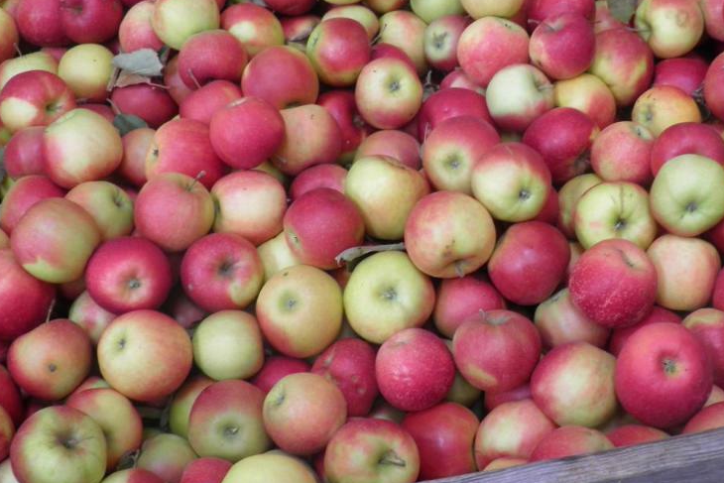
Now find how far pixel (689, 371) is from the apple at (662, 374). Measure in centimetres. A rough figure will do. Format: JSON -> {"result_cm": 2}
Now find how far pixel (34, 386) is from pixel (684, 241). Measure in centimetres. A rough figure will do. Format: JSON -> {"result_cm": 50}
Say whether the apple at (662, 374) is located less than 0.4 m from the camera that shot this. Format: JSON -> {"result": false}
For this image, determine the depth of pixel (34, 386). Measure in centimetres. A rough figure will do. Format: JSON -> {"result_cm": 86}
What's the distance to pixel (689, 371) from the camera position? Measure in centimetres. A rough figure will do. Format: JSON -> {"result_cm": 77}
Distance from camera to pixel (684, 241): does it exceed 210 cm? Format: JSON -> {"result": false}
